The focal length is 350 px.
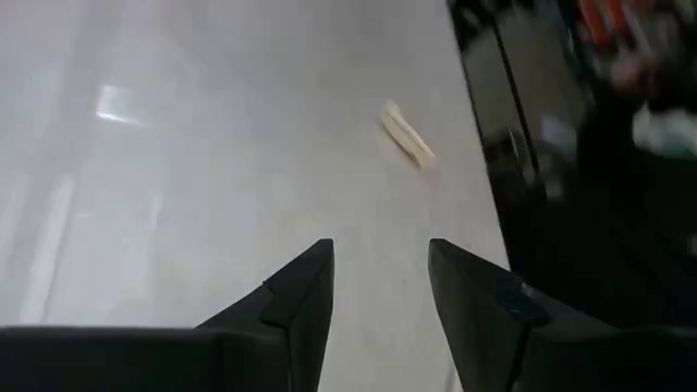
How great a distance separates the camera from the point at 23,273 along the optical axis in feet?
0.632

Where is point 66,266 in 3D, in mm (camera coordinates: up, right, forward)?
(-38, -166, 203)

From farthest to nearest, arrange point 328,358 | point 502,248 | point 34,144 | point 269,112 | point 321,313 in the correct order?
1. point 502,248
2. point 269,112
3. point 328,358
4. point 34,144
5. point 321,313

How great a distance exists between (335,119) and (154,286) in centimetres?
21.9

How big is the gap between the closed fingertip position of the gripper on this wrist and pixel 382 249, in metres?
0.222

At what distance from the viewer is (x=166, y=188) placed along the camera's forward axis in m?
0.247

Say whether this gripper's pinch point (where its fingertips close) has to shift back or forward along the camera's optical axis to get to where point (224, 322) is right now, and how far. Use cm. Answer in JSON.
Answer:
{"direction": "back", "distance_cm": 5.0}

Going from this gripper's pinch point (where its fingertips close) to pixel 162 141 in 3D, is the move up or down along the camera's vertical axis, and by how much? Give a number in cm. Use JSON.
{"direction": "up", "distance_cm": 6.2}

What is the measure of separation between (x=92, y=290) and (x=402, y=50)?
412 mm

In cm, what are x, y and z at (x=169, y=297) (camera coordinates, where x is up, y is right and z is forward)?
(-6.3, -11.7, 22.5)

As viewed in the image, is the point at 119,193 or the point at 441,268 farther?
the point at 119,193

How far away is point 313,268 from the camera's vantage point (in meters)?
0.083

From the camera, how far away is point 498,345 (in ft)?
0.224

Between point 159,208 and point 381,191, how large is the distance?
0.651 ft

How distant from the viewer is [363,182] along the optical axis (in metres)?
0.345

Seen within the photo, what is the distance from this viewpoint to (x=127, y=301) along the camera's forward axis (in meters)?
0.213

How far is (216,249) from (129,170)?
0.260 feet

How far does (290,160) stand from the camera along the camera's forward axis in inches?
12.20

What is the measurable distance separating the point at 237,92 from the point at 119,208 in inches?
5.37

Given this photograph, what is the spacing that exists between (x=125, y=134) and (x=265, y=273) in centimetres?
13.9

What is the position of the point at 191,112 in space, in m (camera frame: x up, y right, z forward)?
(0.069, -0.126, 0.276)

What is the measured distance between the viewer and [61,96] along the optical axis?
9.12 inches

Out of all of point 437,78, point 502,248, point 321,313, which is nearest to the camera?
point 321,313

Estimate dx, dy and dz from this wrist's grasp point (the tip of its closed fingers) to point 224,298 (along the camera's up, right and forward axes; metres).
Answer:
(-0.049, -0.097, 0.133)

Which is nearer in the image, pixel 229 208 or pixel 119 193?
pixel 119 193

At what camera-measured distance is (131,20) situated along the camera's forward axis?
275mm

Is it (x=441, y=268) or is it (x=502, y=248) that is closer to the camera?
(x=441, y=268)
